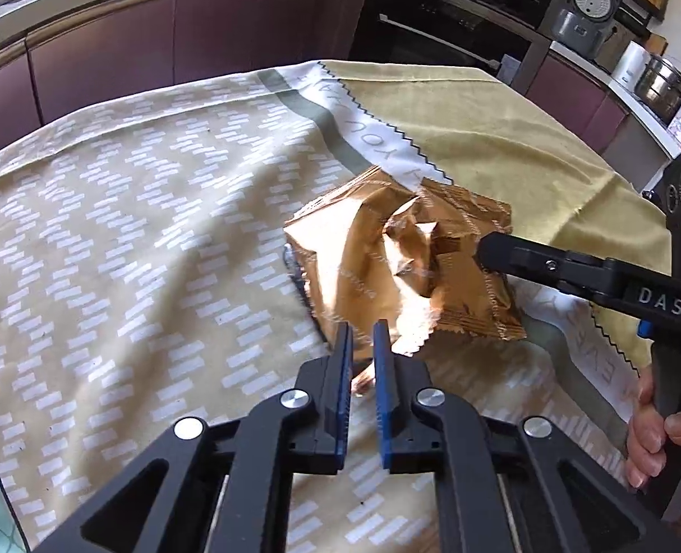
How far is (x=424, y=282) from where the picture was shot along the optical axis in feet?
0.468

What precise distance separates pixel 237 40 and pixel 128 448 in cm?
96.2

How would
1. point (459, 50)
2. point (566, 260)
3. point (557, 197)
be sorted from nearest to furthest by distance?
1. point (566, 260)
2. point (557, 197)
3. point (459, 50)

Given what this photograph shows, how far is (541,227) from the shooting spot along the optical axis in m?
0.244

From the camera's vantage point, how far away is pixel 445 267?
0.493 ft

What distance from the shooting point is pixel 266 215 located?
18.7 cm

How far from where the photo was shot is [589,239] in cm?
24.8

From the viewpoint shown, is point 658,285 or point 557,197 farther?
point 557,197

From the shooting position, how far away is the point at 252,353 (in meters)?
0.145

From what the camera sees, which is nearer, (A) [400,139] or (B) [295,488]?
(B) [295,488]

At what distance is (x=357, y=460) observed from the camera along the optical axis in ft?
0.420

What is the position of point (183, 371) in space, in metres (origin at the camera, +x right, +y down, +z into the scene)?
(-0.067, 0.042, 0.133)

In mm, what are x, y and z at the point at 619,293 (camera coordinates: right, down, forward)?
(104, 9, 99)

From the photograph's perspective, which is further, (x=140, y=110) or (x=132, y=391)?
(x=140, y=110)

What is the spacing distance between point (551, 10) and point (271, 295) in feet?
6.224

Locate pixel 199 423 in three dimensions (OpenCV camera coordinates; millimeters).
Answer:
(-34, 35, 72)

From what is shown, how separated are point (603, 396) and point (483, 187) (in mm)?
189

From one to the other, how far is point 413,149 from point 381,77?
0.480 feet

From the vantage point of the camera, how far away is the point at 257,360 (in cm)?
14.4

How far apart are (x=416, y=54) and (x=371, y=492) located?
5.226 feet

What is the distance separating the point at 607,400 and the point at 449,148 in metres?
0.241

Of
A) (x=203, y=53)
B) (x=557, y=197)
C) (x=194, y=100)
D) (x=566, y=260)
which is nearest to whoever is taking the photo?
(x=566, y=260)

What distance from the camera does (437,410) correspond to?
0.245 feet
